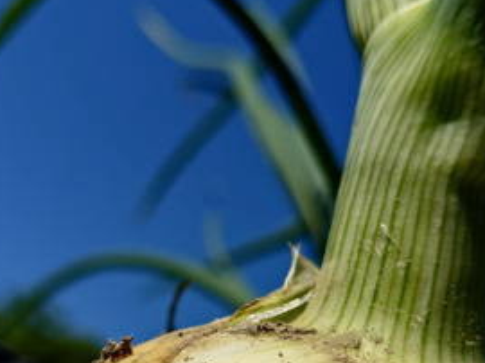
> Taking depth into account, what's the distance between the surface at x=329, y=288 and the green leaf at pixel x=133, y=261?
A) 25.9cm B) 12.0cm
B
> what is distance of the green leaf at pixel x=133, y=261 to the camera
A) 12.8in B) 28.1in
A
